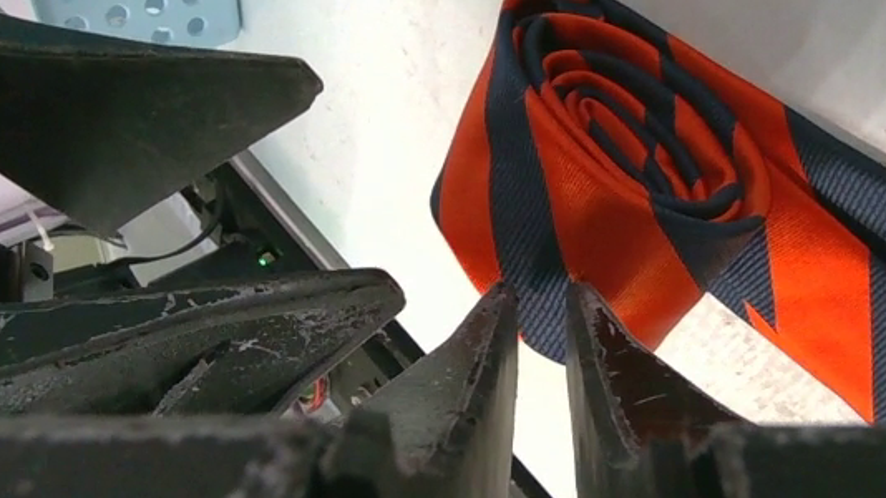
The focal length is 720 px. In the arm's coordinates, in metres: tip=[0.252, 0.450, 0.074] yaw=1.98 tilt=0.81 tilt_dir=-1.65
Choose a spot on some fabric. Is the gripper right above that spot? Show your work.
Fabric: at (641, 180)
Going straight down, the gripper lands at: (539, 295)
Error right in the picture ≈ 0.009 m
Error up in the picture ≈ 0.021 m
Picture right, in the arm's axes = (cos(yaw), sin(yaw)) = (cos(1.98), sin(1.98)) = (-0.398, 0.917)
Picture up, in the arm's axes = (-sin(yaw), cos(yaw)) = (-0.917, -0.398)
Move = error right × picture right + error up × picture up = 0.009 × (-0.398, 0.917) + 0.021 × (-0.917, -0.398) = (-0.023, 0.000) m
Target = tip + move = (0.252, 0.450) + (-0.023, 0.000) = (0.229, 0.450) m
Distance to move = √((-0.023)² + 0.000²) = 0.023 m
Lined up (within 0.02 m)? 0.023 ≥ 0.02, so no
